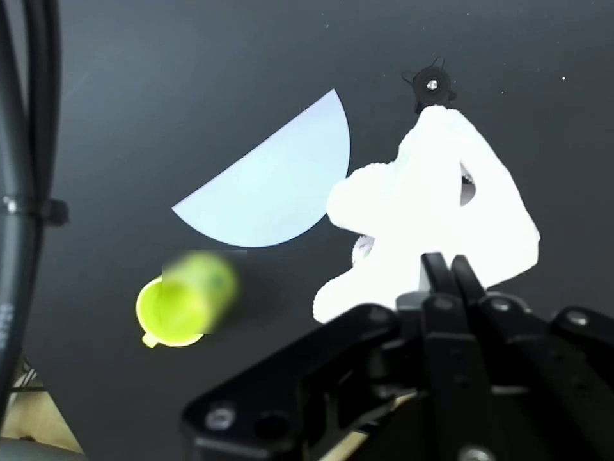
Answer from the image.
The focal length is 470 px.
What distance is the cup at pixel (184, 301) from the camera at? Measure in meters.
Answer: 0.583
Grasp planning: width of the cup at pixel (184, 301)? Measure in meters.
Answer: 0.082
